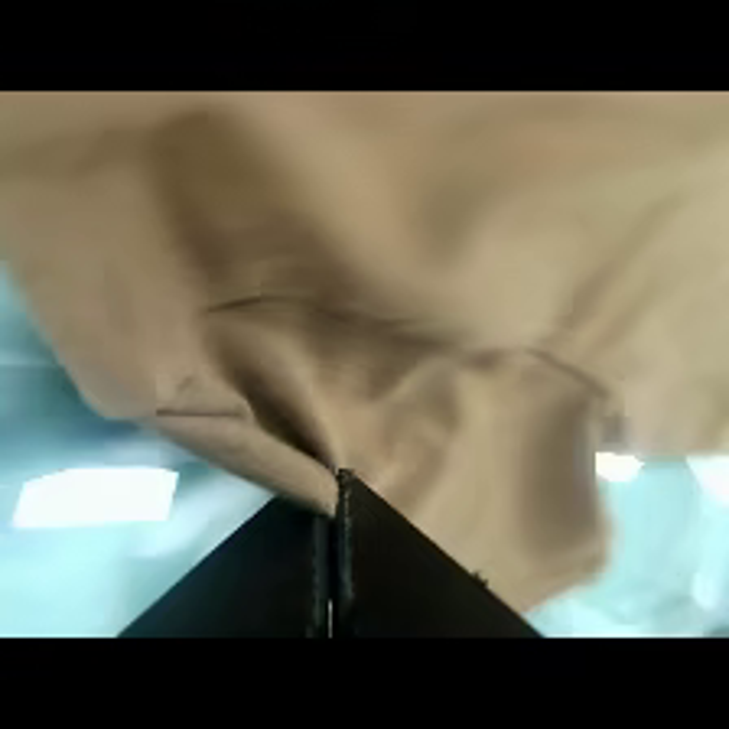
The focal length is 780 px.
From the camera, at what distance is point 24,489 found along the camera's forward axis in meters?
0.145

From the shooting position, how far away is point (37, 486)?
0.146 m

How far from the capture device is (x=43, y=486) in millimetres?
147

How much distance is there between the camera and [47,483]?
0.147m
